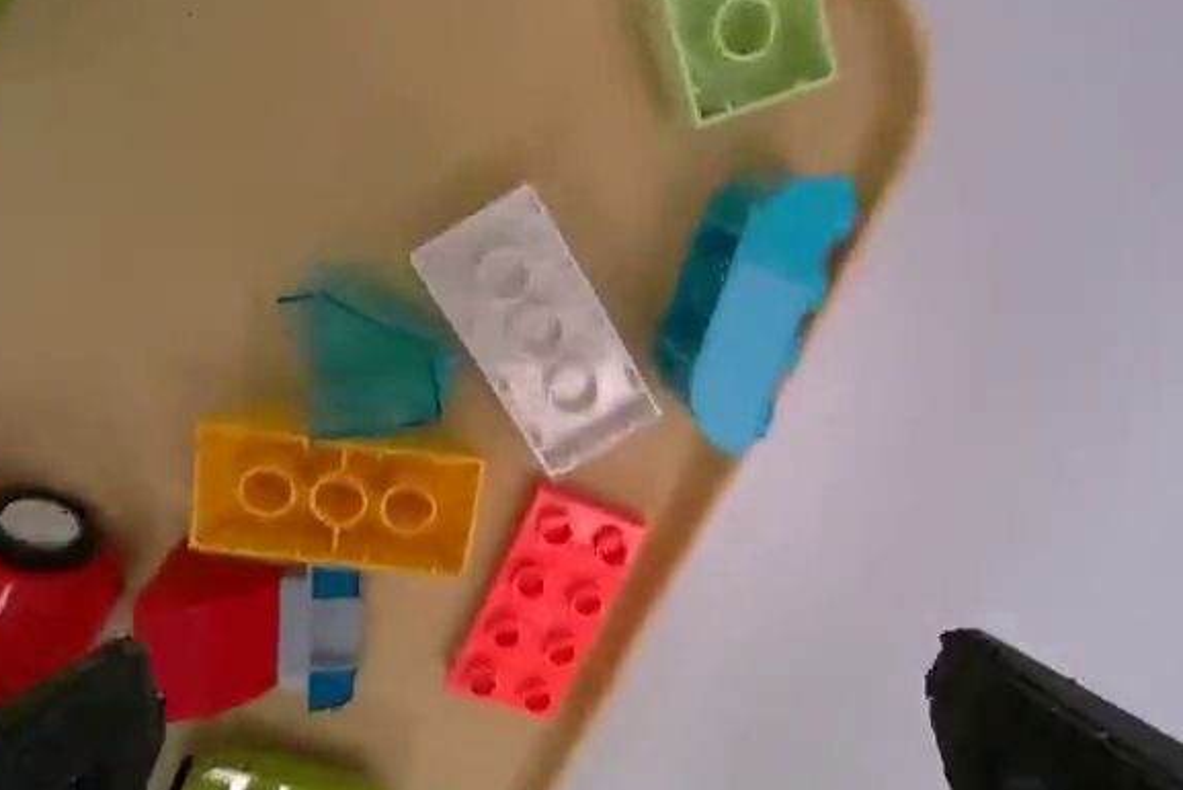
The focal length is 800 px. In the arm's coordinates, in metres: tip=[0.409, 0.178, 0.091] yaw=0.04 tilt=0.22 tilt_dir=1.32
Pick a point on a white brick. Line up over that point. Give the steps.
White brick: pixel (536, 329)
Going straight down, the gripper lands at: (519, 428)
Offset right in the picture ≈ 0.004 m
Offset up in the picture ≈ 0.025 m
Picture right, in the arm's axes = (cos(yaw), sin(yaw)) = (cos(0.04), sin(0.04)) = (0.999, 0.040)
Picture up, in the arm's axes = (-sin(yaw), cos(yaw)) = (-0.040, 0.999)
Move = offset right * picture right + offset up * picture up = 0.004 * (0.999, 0.040) + 0.025 * (-0.040, 0.999) = (0.003, 0.025) m
Goal = tip + move = (0.409, 0.178) + (0.003, 0.025) = (0.412, 0.203) m
Distance to move = sqrt(0.003^2 + 0.025^2) = 0.025 m
Lined up already (within 0.02 m)? 0.025 >= 0.02, so no
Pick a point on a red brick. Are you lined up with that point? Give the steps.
Red brick: pixel (544, 600)
Going straight down, the gripper lands at: (519, 428)
Offset right in the picture ≈ 0.006 m
Offset up in the picture ≈ -0.048 m
Picture right, in the arm's axes = (cos(yaw), sin(yaw)) = (cos(0.04), sin(0.04)) = (0.999, 0.040)
Picture up, in the arm's axes = (-sin(yaw), cos(yaw)) = (-0.040, 0.999)
Move = offset right * picture right + offset up * picture up = 0.006 * (0.999, 0.040) + (-0.048) * (-0.040, 0.999) = (0.008, -0.048) m
Goal = tip + move = (0.409, 0.178) + (0.008, -0.048) = (0.417, 0.130) m
Distance to move = sqrt(0.008^2 + (-0.048)^2) = 0.049 m
Lined up (within 0.02 m)? 0.049 >= 0.02, so no
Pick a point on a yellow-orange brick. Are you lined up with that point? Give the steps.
Yellow-orange brick: pixel (337, 497)
Going straight down, the gripper lands at: (519, 428)
Offset right in the picture ≈ -0.043 m
Offset up in the picture ≈ -0.012 m
Picture right, in the arm's axes = (cos(yaw), sin(yaw)) = (cos(0.04), sin(0.04)) = (0.999, 0.040)
Picture up, in the arm's axes = (-sin(yaw), cos(yaw)) = (-0.040, 0.999)
Move = offset right * picture right + offset up * picture up = -0.043 * (0.999, 0.040) + (-0.012) * (-0.040, 0.999) = (-0.042, -0.014) m
Goal = tip + move = (0.409, 0.178) + (-0.042, -0.014) = (0.367, 0.164) m
Distance to move = sqrt((-0.042)^2 + (-0.014)^2) = 0.044 m
Lined up (within 0.02 m)? 0.044 >= 0.02, so no
